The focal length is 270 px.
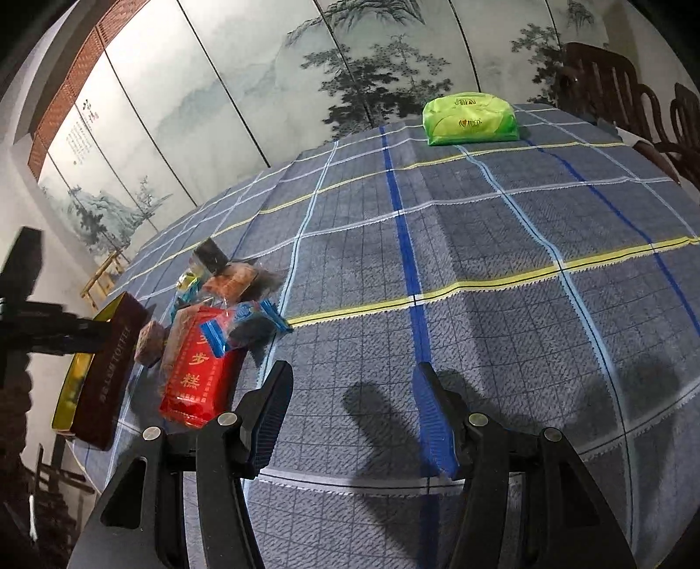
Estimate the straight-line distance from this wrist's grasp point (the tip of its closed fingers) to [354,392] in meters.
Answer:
0.022

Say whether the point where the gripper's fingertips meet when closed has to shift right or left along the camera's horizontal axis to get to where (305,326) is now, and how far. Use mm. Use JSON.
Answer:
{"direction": "left", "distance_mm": 34}

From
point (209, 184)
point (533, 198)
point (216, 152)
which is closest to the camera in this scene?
point (533, 198)

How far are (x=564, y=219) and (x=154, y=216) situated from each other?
6.220 ft

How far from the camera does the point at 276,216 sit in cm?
35.4

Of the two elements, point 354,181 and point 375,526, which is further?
point 354,181

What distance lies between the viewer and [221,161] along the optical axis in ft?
3.501

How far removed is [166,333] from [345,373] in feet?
0.817

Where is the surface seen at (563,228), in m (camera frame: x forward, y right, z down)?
(0.157, 0.166, -0.053)

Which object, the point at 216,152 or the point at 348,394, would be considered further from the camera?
the point at 216,152

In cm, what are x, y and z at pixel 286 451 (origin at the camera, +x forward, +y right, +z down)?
(13.2, -3.7, 8.8)

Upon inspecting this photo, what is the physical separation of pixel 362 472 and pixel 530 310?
0.127 meters

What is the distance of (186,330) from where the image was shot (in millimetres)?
219

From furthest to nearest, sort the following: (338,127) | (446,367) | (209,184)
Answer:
(209,184)
(338,127)
(446,367)

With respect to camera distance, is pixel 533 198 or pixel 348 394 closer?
pixel 348 394

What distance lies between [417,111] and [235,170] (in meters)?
0.864

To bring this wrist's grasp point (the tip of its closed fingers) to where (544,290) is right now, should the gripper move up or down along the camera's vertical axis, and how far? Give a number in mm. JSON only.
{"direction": "up", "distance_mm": 40}

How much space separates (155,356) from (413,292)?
27.5 cm

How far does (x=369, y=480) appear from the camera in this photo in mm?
107

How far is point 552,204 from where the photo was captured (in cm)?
17.8

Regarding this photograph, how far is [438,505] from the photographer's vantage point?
88mm

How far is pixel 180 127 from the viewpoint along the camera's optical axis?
0.904 m

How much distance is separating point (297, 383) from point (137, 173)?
67.31 inches

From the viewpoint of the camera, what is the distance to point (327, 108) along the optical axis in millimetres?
882

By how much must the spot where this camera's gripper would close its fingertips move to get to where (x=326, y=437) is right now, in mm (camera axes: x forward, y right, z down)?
(1, -14, 39)

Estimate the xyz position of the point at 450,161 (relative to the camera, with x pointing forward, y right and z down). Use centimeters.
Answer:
(28.8, 12.3, -16.8)

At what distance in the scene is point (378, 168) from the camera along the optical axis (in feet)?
1.114
